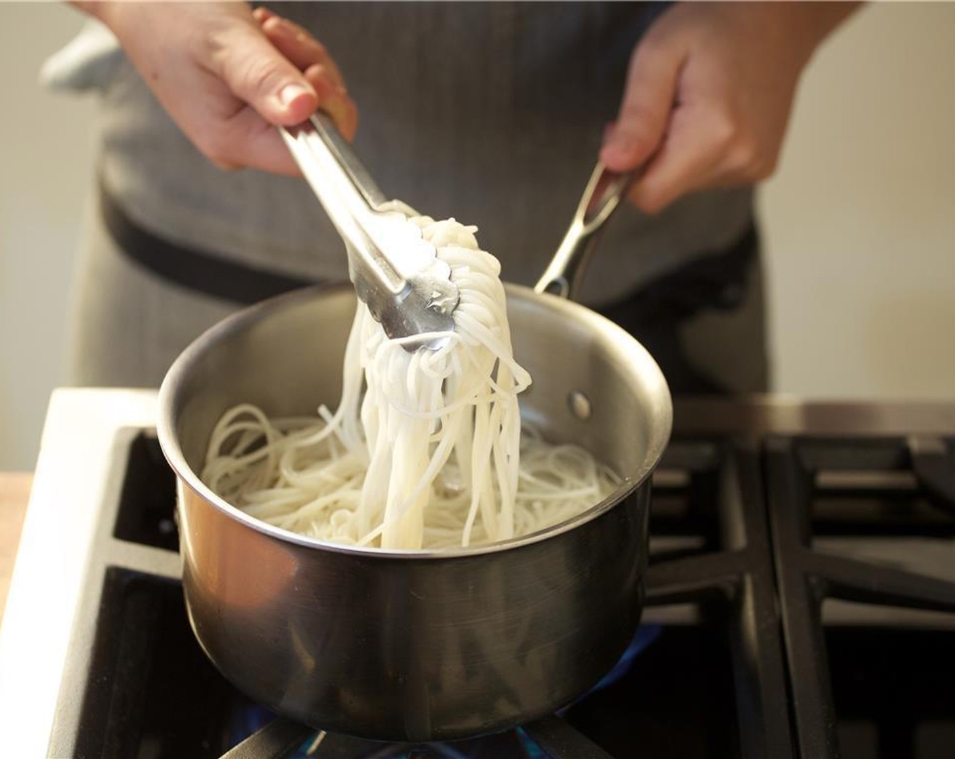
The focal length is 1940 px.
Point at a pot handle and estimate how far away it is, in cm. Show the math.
Position in the image: (585, 232)
Edges: (552, 294), (616, 172)
Size in the image = sqrt((616 - 552)^2 + (294 - 172)^2) = 138 px
Actual size ≈ 6.1 cm
Depth = focal length * actual size / size in the image = 1940 * 6.1 / 138 = 85.8 cm
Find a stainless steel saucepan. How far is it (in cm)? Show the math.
Position in the image: (426, 598)
Edges: (189, 609), (663, 448)
Size in the image = sqrt((663 - 189)^2 + (609 - 448)^2) = 501 px
Actual size ≈ 18.5 cm
Depth = focal length * actual size / size in the image = 1940 * 18.5 / 501 = 71.6 cm
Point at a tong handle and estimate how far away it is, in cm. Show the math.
Position in the image: (344, 198)
Edges: (308, 120), (395, 294)
Size in the image = sqrt((395 - 308)^2 + (294 - 120)^2) = 195 px
Actual size ≈ 7.8 cm
Depth = focal length * actual size / size in the image = 1940 * 7.8 / 195 = 77.6 cm
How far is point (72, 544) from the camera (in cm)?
81.7
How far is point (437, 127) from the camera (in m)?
1.053
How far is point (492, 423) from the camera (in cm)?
80.9
